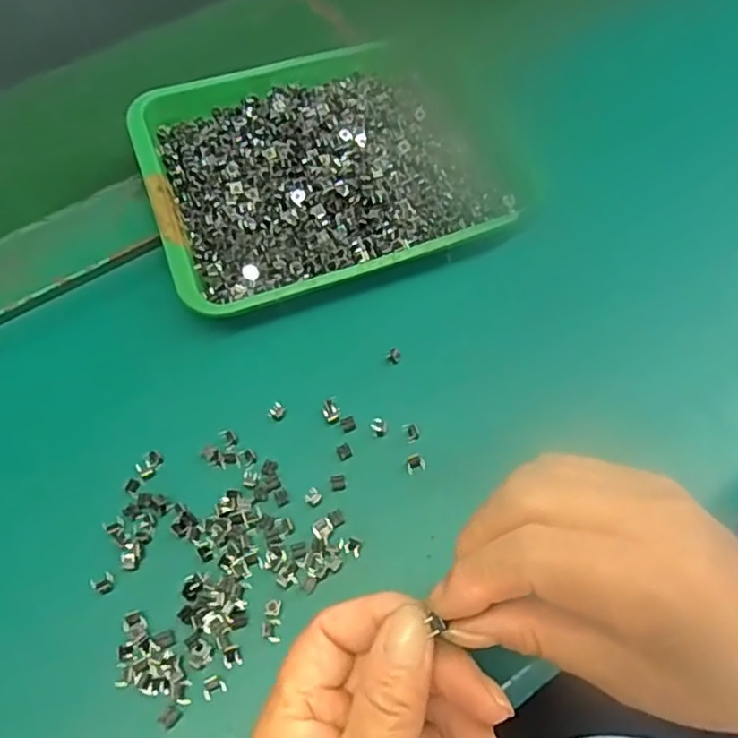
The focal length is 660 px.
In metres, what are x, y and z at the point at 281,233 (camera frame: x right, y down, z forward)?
(-0.048, -0.075, 0.364)

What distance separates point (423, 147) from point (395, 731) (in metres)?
0.31

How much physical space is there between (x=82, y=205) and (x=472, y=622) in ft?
1.09

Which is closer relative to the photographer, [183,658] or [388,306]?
[183,658]

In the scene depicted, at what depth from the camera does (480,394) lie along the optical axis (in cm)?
34.3

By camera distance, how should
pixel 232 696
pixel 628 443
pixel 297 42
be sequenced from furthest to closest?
1. pixel 297 42
2. pixel 628 443
3. pixel 232 696

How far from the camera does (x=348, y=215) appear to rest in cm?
36.1

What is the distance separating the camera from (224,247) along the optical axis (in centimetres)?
36.5

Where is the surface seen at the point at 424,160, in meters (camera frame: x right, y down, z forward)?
(0.033, -0.121, 0.383)

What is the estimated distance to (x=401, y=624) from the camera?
8.41 inches

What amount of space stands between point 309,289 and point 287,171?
80 mm

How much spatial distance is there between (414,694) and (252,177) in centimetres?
28.4

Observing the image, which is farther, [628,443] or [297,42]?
[297,42]

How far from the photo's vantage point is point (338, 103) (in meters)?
0.40

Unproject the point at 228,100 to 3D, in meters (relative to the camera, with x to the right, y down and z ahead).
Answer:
(-0.089, -0.170, 0.417)

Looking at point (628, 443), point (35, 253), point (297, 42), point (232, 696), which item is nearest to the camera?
point (232, 696)

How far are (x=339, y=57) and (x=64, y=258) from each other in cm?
21.4

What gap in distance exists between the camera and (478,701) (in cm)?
20.9

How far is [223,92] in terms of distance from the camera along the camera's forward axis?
0.42 m

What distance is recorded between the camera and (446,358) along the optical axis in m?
0.35

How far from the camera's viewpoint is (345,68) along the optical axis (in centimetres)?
43.2

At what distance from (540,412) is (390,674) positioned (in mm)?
174

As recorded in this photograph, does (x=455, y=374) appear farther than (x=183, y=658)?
Yes
